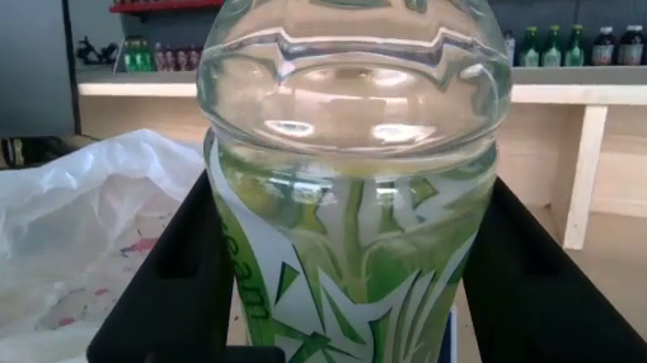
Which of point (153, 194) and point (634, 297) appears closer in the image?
point (634, 297)

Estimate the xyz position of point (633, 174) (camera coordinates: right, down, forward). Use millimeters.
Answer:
(380, -9, 517)

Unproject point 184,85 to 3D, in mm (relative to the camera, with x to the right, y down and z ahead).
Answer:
(-214, -148, 634)

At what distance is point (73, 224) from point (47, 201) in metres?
0.065

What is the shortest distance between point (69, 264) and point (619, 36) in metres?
2.241

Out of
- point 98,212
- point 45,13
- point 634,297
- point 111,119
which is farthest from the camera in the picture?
point 111,119

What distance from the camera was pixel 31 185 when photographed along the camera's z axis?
1.346 ft

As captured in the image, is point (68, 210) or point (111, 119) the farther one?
point (111, 119)

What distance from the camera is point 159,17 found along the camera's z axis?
2281 mm

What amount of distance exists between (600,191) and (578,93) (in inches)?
6.49

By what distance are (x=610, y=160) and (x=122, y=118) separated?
0.833 meters

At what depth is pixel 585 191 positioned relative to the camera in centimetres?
49.9

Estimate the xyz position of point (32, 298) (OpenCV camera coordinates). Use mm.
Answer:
(-306, 123, 433)

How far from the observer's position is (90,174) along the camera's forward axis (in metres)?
0.453

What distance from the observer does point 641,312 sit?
39.2 cm

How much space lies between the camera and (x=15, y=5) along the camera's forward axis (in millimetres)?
670

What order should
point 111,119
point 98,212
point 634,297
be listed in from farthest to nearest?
point 111,119 > point 98,212 > point 634,297

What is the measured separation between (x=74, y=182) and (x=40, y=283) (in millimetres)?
120

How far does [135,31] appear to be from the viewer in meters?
2.309

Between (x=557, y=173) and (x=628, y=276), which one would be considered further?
(x=557, y=173)

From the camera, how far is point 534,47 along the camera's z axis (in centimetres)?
183.5

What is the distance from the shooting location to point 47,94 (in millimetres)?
687

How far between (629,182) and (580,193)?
0.257ft
